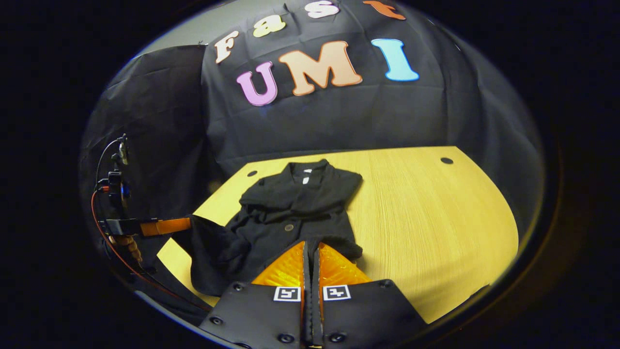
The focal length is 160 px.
Between the table at x=436, y=213 and the point at x=383, y=150, the one that comes first in depth is the table at x=436, y=213.
The garment at x=291, y=213 sits 36.9 cm from the camera.
Straight-line distance, the table at x=436, y=213 to the point at x=320, y=275: 34.7 cm.
The point at x=316, y=92 lies at roughly 66.9 cm from the camera.
The distance from the camera to the point at x=278, y=109 is 79.9 cm.
In camera coordinates, the point at x=387, y=244 has a depth of 26.4 cm.
